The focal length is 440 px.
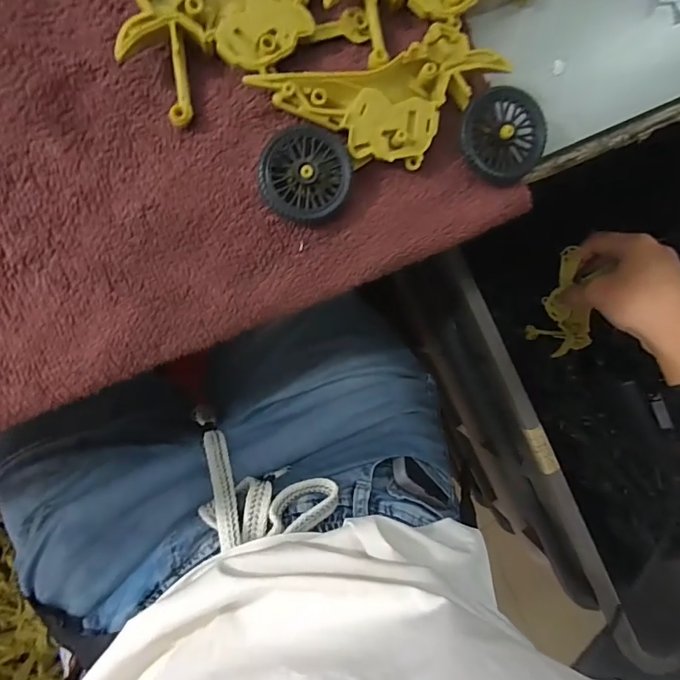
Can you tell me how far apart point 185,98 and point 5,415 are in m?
0.144

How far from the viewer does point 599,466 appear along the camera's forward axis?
0.416 m

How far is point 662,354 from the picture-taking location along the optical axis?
30.1 cm

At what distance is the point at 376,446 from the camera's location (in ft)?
1.195

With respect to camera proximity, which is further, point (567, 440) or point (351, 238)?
point (567, 440)

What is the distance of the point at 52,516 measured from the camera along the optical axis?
333mm

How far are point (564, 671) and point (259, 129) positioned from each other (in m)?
0.267

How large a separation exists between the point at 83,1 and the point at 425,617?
0.307 m

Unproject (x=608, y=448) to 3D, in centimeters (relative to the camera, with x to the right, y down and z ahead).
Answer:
(25.5, 10.3, 42.1)

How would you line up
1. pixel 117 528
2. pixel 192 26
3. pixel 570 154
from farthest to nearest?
1. pixel 117 528
2. pixel 570 154
3. pixel 192 26

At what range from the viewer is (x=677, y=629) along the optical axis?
399mm

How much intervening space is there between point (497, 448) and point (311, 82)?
1.449ft

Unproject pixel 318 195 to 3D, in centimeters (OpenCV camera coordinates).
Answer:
(-0.9, -6.0, 18.4)

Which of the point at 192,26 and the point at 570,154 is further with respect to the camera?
the point at 570,154

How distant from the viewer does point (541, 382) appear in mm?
427

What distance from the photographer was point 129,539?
315mm

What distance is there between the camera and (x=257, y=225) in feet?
0.608

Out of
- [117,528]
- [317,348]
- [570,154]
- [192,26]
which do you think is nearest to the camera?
[192,26]

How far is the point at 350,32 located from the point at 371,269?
0.100 meters

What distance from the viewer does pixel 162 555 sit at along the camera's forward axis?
0.292 metres

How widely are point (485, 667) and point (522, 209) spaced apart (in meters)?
0.197

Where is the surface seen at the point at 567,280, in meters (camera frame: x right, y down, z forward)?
(0.202, -0.052, 0.394)

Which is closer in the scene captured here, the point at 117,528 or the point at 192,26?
the point at 192,26
